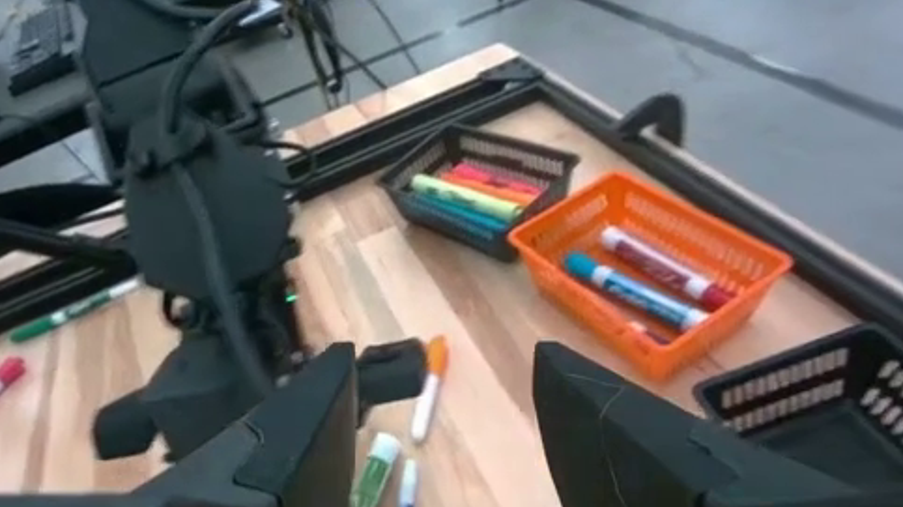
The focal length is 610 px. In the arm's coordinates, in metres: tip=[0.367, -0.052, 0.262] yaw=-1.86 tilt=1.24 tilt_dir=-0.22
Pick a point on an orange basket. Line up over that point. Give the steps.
Orange basket: at (619, 201)
Where the gripper would land: below the image
Offset right in the image ≈ 0.132 m
Offset up in the image ≈ 0.331 m
Image right, in the arm's axes = (cos(yaw), sin(yaw)) = (cos(-1.86), sin(-1.86)) = (-0.285, -0.958)
Image up, in the arm's axes = (-sin(yaw), cos(yaw)) = (0.958, -0.285)
Move = offset right × image right + offset up × image up = 0.132 × (-0.285, -0.958) + 0.331 × (0.958, -0.285) = (0.279, -0.221) m
New position = tip + move = (0.367, -0.052) + (0.279, -0.221) = (0.646, -0.273) m
Distance to move = √(0.279² + (-0.221)²) = 0.356 m
Lined up before moving (within 0.02 m)? 0.356 ≥ 0.02, so no
